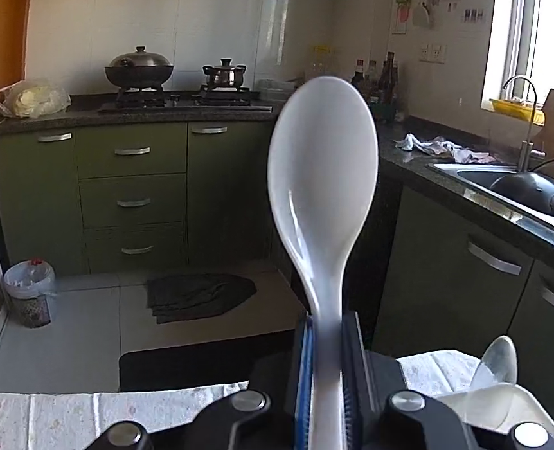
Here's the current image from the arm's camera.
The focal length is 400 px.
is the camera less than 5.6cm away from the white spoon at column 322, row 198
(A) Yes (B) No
(B)
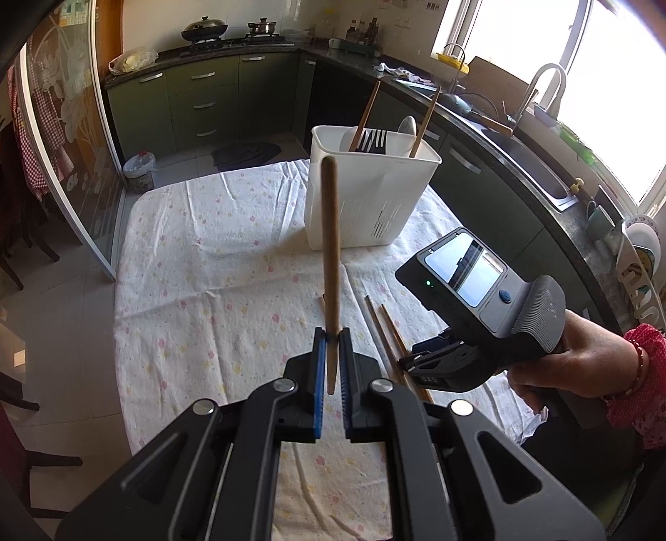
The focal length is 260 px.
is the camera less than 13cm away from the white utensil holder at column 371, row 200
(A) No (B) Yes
(A)
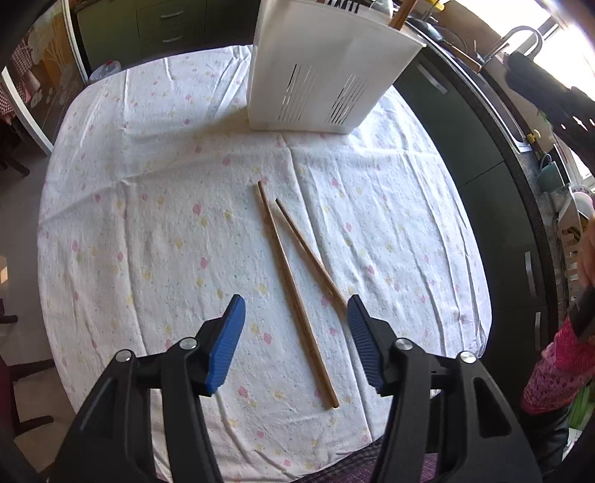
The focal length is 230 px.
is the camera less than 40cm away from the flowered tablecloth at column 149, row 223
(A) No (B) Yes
(B)
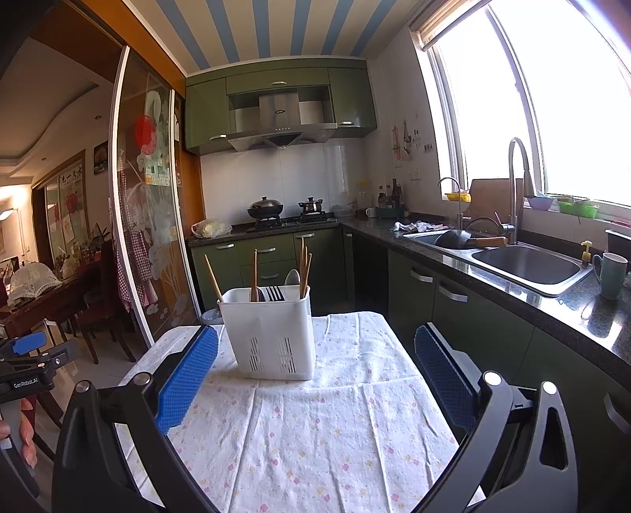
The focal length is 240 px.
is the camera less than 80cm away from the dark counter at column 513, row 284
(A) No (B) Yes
(B)
